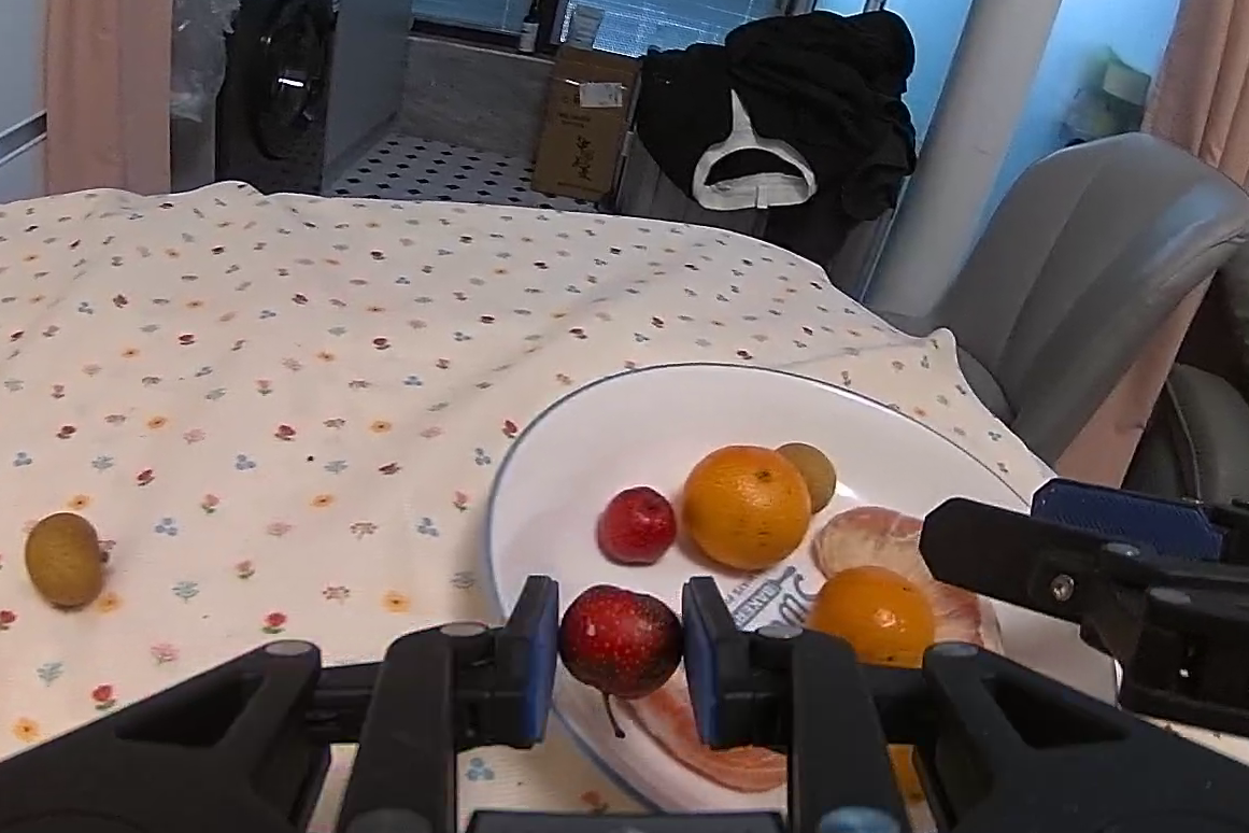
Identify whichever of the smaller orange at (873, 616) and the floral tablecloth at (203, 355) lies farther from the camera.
the floral tablecloth
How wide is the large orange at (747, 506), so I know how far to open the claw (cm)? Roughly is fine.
4 cm
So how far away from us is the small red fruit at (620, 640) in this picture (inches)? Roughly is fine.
5 in
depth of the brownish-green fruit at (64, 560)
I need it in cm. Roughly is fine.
18 cm
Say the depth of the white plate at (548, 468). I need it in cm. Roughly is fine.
25 cm
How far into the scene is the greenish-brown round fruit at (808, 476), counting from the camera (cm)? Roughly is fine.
28 cm
